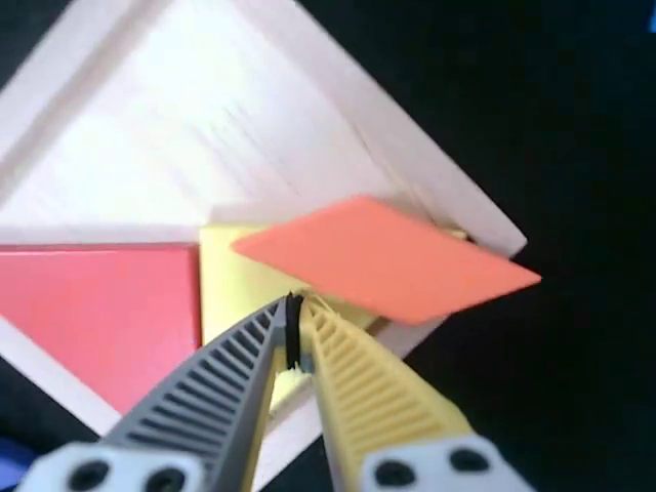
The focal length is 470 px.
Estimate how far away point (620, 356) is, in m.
0.133
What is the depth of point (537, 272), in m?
0.129
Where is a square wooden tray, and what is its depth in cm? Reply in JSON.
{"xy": [410, 154], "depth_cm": 12.0}
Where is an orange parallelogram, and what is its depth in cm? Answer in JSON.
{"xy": [384, 261], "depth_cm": 12.4}
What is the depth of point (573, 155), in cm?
12.3
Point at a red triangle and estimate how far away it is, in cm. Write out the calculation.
Location: (93, 319)
Edges: (22, 331), (200, 328)
Size in pixels = sqrt((200 - 22)^2 + (331 - 328)^2) = 178 px
Real size ≈ 5.0 cm
Distance = focal length * real size / size in pixels = 470 * 5.0 / 178 = 13.2 cm
